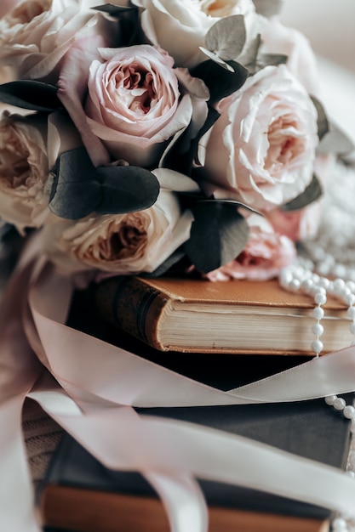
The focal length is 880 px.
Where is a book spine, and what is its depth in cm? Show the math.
Location: (132, 307)
Endpoints: (101, 282), (163, 347)
Size in pixels = √((163 - 101)² + (347 - 282)²) = 90 px
Actual size ≈ 4.8 cm
Depth = focal length · actual size / size in pixels = 880 · 4.8 / 90 = 46.9 cm
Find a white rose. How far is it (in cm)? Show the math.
Location: (121, 238)
Endpoints: (48, 255), (191, 219)
Size in pixels = √((191 - 48)² + (255 - 219)²) = 147 px
Actual size ≈ 8.2 cm
Depth = focal length · actual size / size in pixels = 880 · 8.2 / 147 = 49.1 cm
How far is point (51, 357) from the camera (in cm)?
46.5
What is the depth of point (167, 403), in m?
0.438
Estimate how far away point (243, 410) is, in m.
0.437
